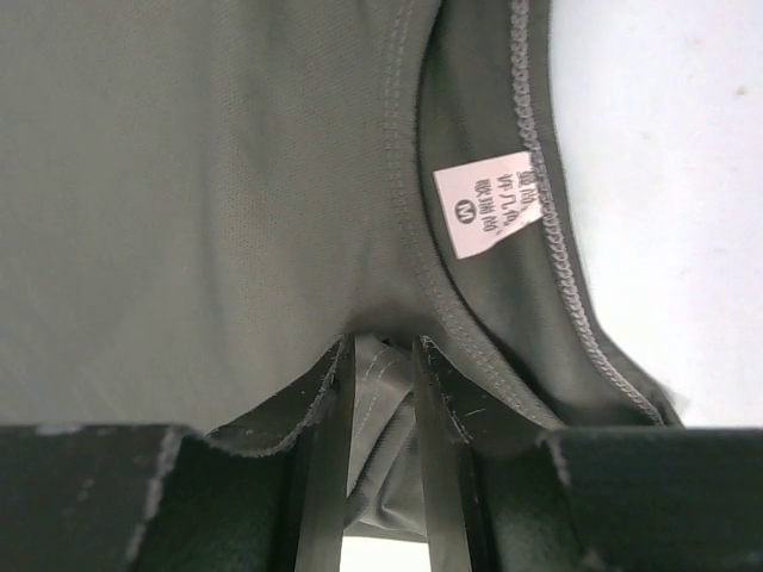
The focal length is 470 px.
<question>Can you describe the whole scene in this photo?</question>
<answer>A dark grey garment with stitched seams lies on a white surface, with a small white tag visible inside its neckline. Two dark gripper fingers reach in from the bottom edge, with a fold of the fabric between them.</answer>
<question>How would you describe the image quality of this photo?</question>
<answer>The image is a little soft and grainy, but the fabric seams can still be made out.</answer>
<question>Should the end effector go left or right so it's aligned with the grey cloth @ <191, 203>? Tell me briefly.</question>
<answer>For the grey cloth @ <191, 203>, it's left.</answer>
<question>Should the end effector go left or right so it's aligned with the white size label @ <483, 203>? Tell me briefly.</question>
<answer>It's right for the white size label @ <483, 203>.</answer>
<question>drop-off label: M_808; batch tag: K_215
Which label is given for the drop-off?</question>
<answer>The drop-off label is M_808.</answer>
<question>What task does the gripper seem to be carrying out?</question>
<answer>It seems to be grasping or handling a piece of clothing, perhaps to fold or move it.</answer>
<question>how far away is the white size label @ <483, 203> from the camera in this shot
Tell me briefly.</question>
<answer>Depth: 13.8 cm.</answer>
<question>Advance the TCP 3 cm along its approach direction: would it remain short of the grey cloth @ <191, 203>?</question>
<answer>yep</answer>
